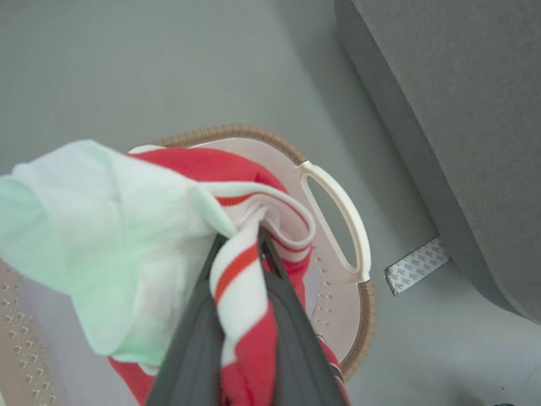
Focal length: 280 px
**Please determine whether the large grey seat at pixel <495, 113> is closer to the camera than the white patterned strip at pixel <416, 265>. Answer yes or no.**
yes

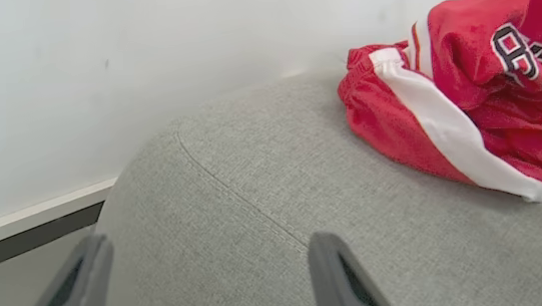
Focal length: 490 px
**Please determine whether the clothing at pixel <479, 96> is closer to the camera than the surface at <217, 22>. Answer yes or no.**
yes

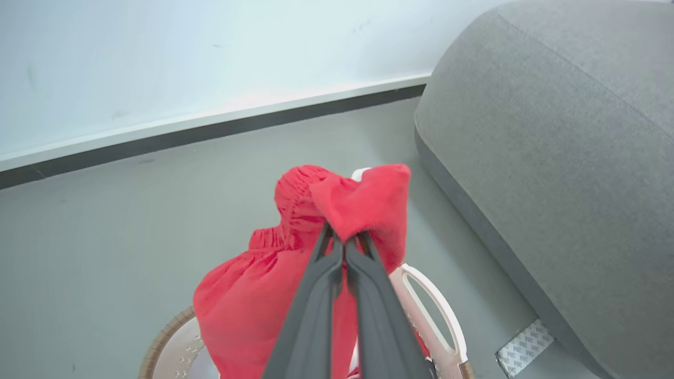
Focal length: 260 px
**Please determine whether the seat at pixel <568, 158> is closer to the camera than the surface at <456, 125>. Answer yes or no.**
yes

